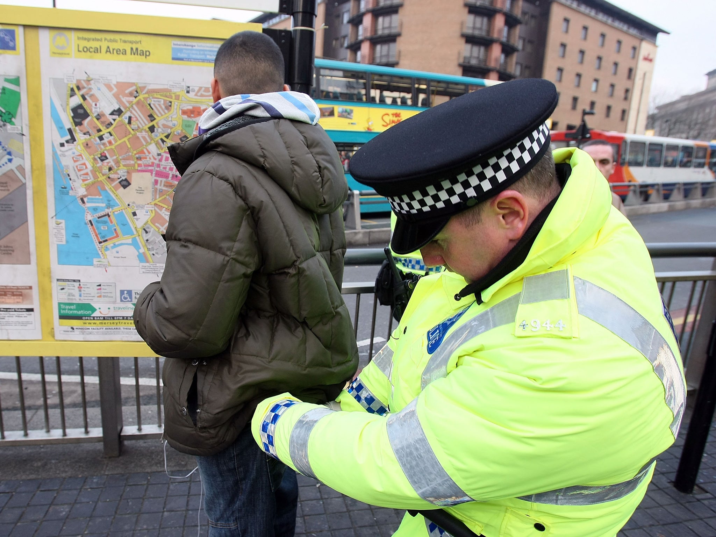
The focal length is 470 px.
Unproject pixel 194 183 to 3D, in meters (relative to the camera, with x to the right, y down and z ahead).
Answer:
(-0.51, -0.27, 1.48)

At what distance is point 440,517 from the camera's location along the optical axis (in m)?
1.13

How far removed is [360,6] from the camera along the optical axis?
49375 mm

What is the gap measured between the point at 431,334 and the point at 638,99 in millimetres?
72165

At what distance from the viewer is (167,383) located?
1669 mm

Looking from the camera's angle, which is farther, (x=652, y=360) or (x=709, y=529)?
(x=709, y=529)

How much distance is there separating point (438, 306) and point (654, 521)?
261 centimetres

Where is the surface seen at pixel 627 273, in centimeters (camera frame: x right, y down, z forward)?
(55, 1, 96)

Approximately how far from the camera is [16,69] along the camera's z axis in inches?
90.7

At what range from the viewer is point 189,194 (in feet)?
4.84

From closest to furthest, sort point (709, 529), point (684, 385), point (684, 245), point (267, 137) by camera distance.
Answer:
1. point (684, 385)
2. point (267, 137)
3. point (709, 529)
4. point (684, 245)

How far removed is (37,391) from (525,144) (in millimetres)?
4832

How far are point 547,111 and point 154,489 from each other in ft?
9.80

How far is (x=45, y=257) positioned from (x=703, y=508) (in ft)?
13.6

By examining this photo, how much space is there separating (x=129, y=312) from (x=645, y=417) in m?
2.54

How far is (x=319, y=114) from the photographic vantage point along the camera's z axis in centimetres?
181

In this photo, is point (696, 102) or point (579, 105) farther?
point (696, 102)

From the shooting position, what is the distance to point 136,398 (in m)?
3.15

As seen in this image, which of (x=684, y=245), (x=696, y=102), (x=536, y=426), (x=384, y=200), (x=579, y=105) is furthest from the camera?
(x=696, y=102)

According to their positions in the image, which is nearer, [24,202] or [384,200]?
[24,202]

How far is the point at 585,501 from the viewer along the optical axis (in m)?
1.00

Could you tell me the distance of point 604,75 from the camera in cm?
5666

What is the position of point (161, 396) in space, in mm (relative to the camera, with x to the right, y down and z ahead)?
(-1783, 1161, 4289)
